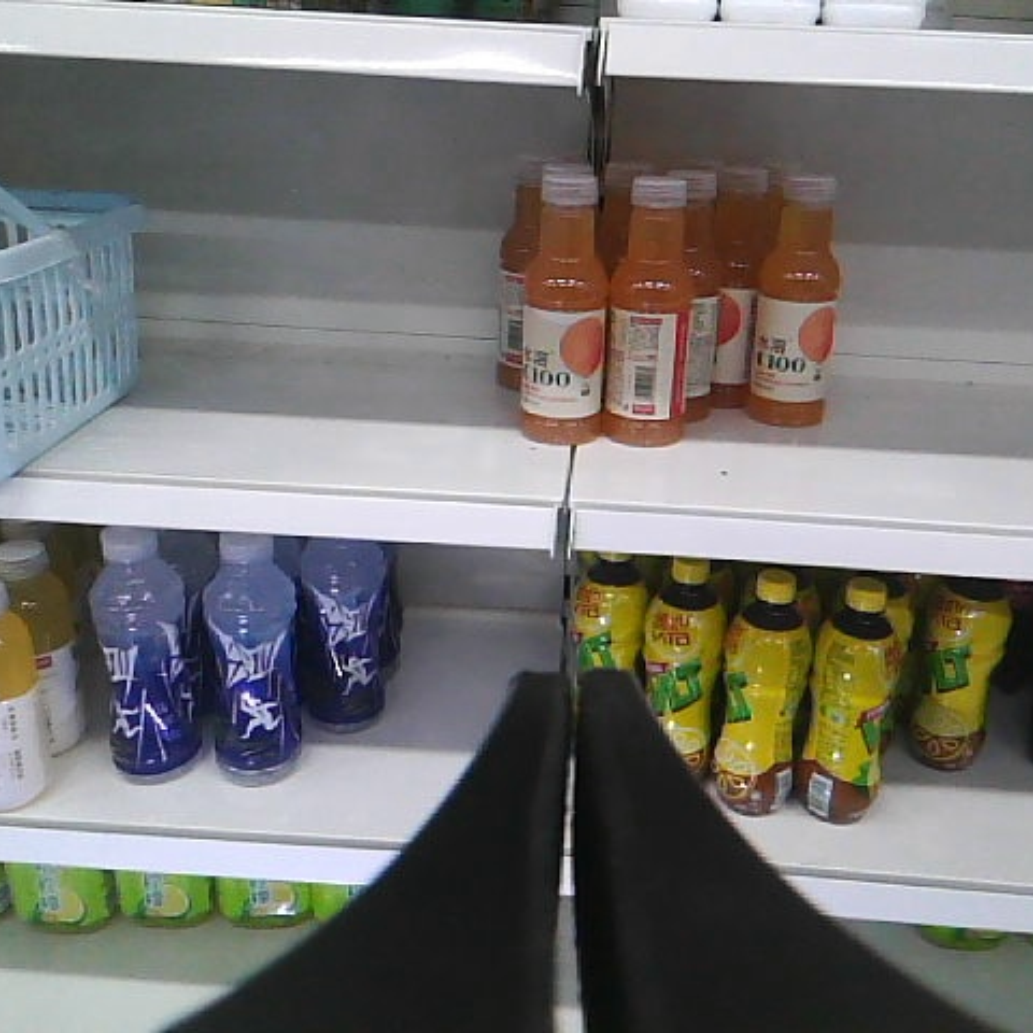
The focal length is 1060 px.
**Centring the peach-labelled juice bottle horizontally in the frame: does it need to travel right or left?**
left

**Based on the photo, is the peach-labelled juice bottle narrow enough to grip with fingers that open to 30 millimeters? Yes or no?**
No

